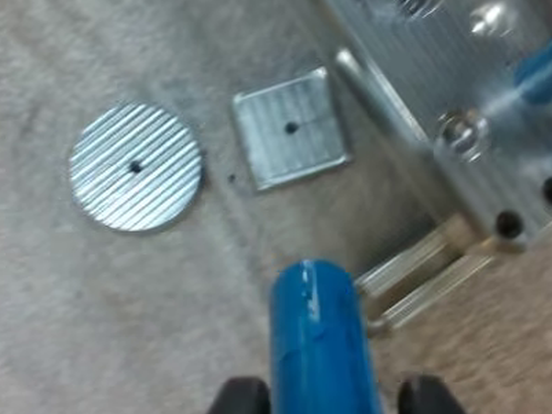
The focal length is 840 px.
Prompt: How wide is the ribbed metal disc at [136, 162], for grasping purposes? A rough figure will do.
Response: The real width of the ribbed metal disc at [136, 162] is roughly 2 in.

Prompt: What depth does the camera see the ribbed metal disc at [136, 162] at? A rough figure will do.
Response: The estimated depth of the ribbed metal disc at [136, 162] from the camera is 13 in.

